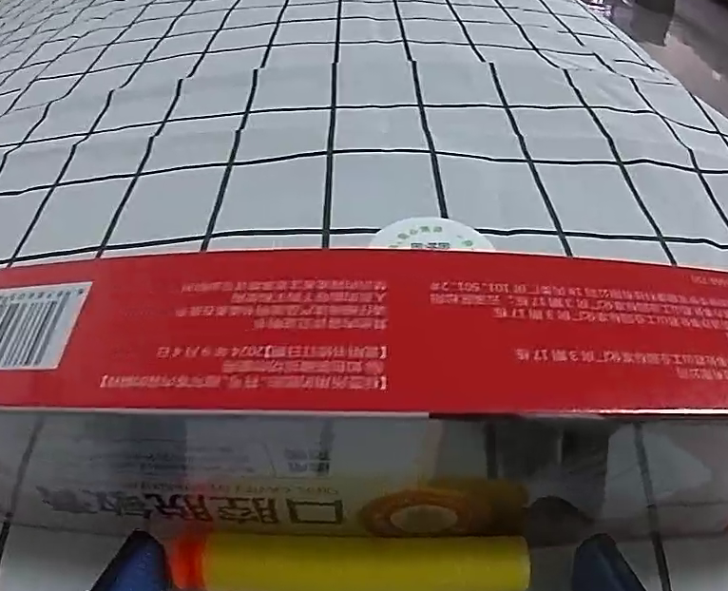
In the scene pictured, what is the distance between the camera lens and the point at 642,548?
0.11 meters

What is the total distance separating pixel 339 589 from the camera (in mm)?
100

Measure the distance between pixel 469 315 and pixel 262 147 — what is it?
0.16 meters

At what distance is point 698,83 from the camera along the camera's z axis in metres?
2.31

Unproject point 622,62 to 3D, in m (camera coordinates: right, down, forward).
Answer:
(0.158, -0.152, 0.320)

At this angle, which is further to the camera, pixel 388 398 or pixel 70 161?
pixel 70 161

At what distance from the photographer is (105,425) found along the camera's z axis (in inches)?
3.20

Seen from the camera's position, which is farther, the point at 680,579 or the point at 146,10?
the point at 146,10

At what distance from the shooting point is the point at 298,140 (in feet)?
0.76

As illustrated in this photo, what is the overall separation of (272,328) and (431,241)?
0.09 meters

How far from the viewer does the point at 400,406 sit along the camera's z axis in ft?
0.26

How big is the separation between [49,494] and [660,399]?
0.369 ft

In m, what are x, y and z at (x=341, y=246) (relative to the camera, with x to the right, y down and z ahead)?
(-0.007, -0.015, 0.183)

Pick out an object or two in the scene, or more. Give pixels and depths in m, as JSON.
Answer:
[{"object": "small round white lid", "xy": [428, 235], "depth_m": 0.169}, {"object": "red box", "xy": [404, 372], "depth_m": 0.082}]

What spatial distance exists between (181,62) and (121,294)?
264mm

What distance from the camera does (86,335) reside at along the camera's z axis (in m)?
0.09

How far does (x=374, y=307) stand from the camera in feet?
0.30

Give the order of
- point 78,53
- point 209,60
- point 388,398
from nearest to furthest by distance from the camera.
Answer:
point 388,398 < point 209,60 < point 78,53
